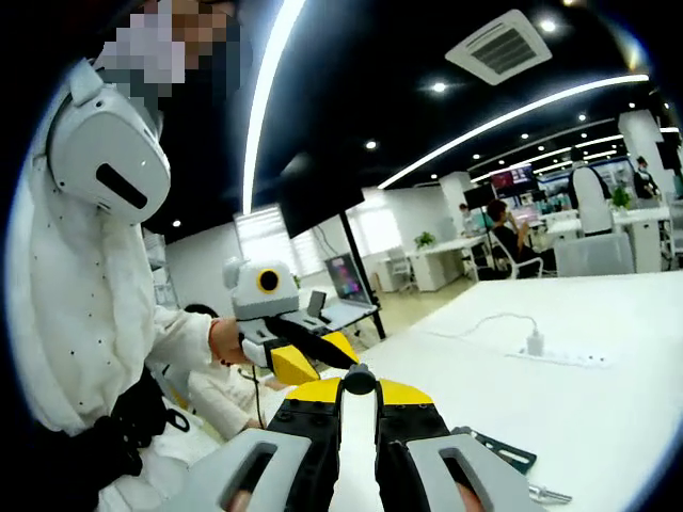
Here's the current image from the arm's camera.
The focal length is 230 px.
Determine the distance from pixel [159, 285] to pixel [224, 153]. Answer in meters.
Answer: ~1.794 meters
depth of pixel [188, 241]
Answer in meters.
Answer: ~3.554 meters
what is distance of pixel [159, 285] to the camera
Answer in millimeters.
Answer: ~1882 millimeters
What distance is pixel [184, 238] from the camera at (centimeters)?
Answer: ~350.6 centimeters
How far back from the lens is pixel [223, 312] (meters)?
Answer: ~3.739 meters
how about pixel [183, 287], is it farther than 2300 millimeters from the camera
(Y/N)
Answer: Y
